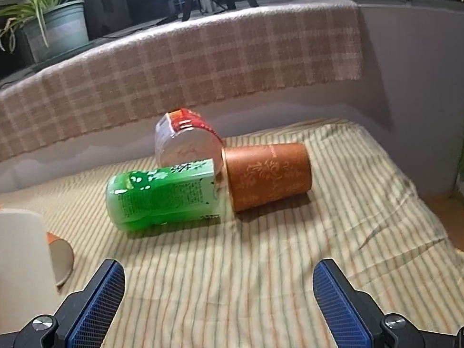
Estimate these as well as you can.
Give me the depth of the cloth located at (207, 60). Give it in cm. Roughly is fine. Answer in a sentence.
From the look of it, the cloth located at (207, 60) is 40 cm from the camera.
Give me the depth of the pale cylinder. Give it in cm. Roughly is fine. Answer in a sentence.
From the look of it, the pale cylinder is 14 cm from the camera.
Give me the depth of the green bottle. Give it in cm. Roughly is fine. Answer in a sentence.
From the look of it, the green bottle is 28 cm from the camera.
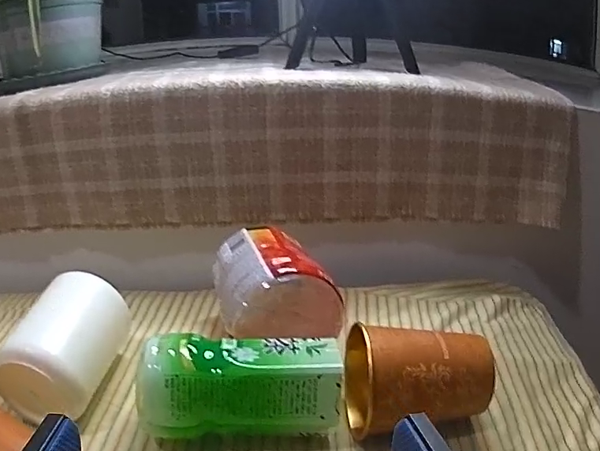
Give me the depth of the green bottle. Give it in cm. Roughly is fine. Answer in a sentence.
From the look of it, the green bottle is 26 cm from the camera.
Give me the depth of the white cup. Give it in cm. Roughly is fine. Answer in a sentence.
From the look of it, the white cup is 27 cm from the camera.
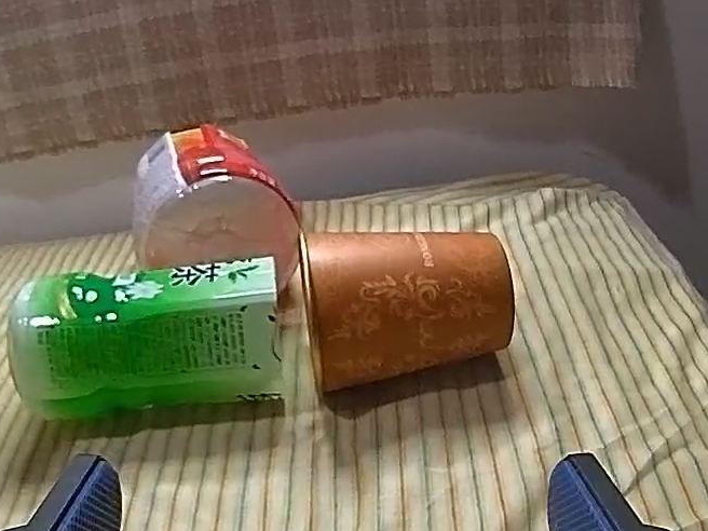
Give me the depth of the green bottle. Give it in cm. Roughly is fine. Answer in a sentence.
From the look of it, the green bottle is 25 cm from the camera.
